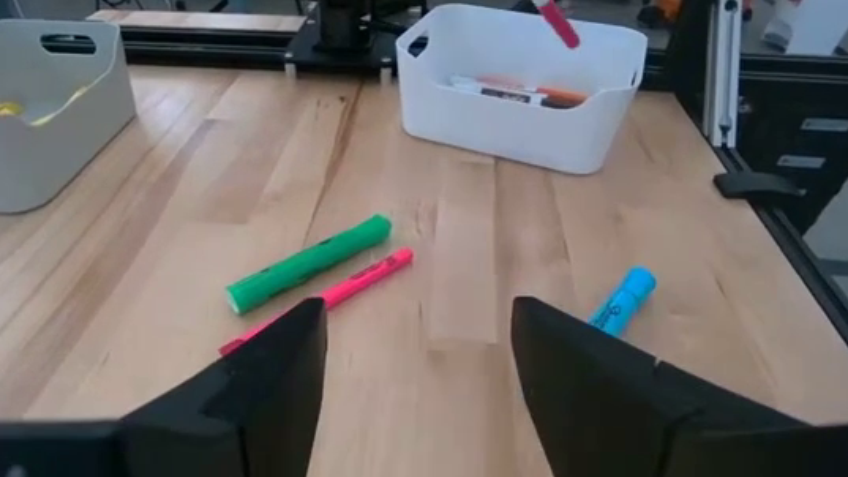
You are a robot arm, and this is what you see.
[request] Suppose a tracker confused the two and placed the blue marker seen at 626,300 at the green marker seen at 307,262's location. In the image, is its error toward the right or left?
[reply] Left.
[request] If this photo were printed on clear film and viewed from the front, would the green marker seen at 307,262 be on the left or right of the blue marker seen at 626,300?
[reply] Left.
